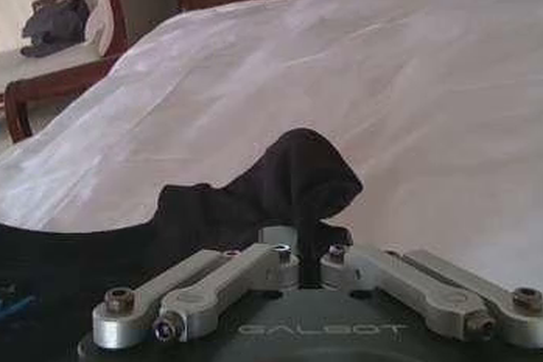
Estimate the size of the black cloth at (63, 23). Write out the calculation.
Physical size ≈ 38.1 cm
Opposite edges: (24, 37), (87, 16)
Size in pixels = √((87 - 24)² + (37 - 16)²) = 66 px
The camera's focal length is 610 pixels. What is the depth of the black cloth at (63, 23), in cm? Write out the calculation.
Depth = focal length · physical size / size in pixels = 610 · 38.1 / 66 = 352.1 cm
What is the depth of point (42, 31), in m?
3.319
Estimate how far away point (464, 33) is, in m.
0.826
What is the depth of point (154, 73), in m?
1.158
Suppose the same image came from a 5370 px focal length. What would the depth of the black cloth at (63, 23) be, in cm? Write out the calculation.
Depth = focal length · physical size / size in pixels = 5370 · 38.1 / 66 = 3100.0 cm
